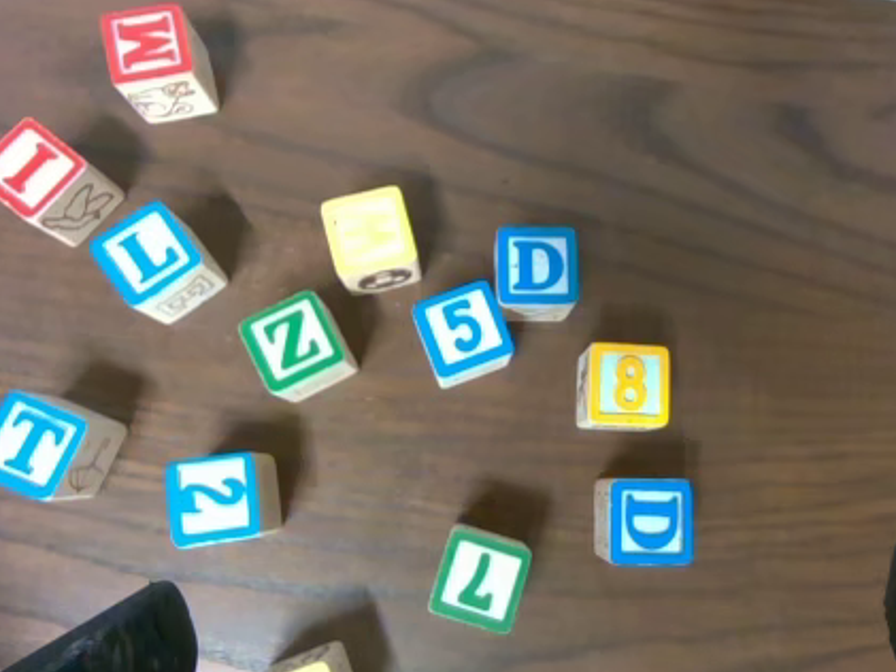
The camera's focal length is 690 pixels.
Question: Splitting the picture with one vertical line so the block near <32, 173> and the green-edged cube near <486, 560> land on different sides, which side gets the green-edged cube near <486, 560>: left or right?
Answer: right

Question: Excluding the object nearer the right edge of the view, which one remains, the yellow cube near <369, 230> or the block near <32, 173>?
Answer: the block

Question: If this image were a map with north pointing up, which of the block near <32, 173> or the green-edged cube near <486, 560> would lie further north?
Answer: the block

